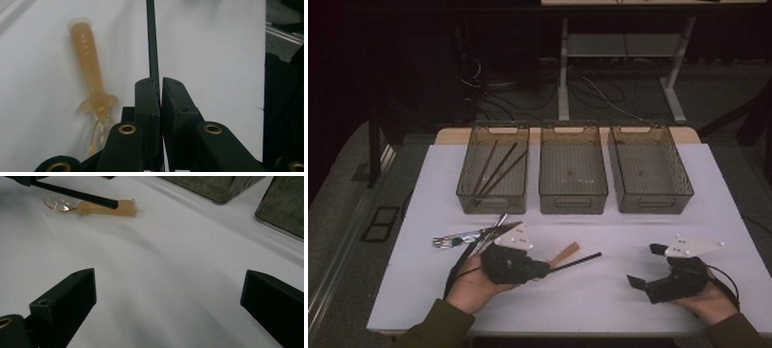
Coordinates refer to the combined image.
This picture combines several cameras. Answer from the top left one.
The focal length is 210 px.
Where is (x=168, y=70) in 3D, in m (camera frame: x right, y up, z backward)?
(0.014, 0.014, -0.188)

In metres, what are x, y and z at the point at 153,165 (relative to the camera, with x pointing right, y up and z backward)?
(0.000, -0.030, -0.081)

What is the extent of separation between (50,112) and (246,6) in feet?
0.802

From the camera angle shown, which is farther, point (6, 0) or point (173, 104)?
point (6, 0)

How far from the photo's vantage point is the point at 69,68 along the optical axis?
0.168m

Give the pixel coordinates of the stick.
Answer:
(153, 39)

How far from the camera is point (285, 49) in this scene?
116.9 cm

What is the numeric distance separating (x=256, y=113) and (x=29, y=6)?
0.748ft

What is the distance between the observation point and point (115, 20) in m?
0.203

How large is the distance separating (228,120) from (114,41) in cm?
12.0

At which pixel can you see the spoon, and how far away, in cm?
[88, 57], 16.2 cm

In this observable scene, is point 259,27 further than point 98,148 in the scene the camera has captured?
Yes

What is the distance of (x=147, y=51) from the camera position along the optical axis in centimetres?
19.3

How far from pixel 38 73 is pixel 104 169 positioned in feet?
0.444

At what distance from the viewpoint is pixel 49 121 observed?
14.5 cm

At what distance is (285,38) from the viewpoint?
1.212 m

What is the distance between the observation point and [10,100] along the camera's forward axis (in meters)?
0.145

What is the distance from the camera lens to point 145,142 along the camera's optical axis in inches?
3.06

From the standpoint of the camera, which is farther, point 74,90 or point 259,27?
point 259,27
